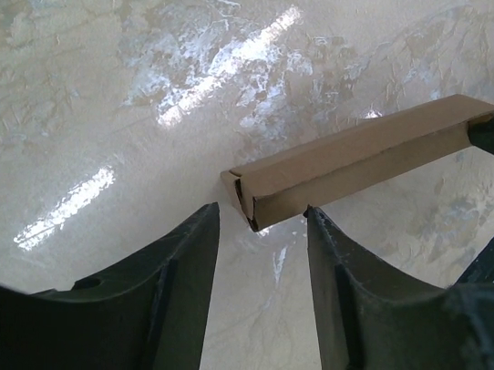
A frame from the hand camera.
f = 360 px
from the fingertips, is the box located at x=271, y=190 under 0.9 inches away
yes
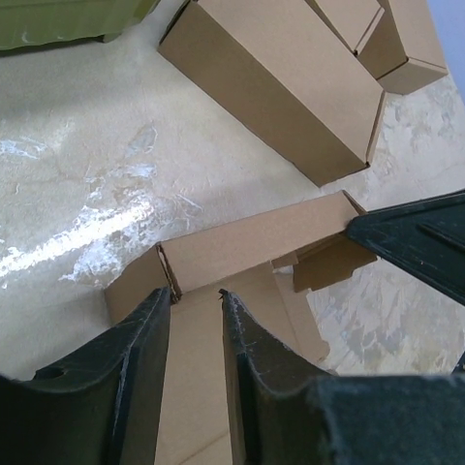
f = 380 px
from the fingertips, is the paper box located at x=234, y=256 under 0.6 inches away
no
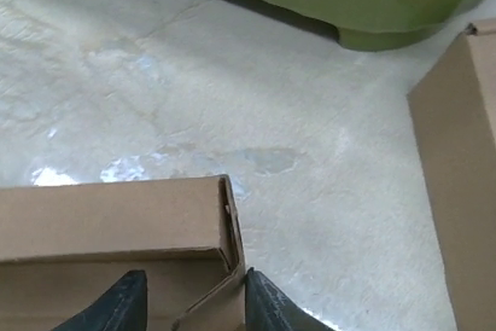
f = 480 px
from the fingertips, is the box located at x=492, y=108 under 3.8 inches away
no
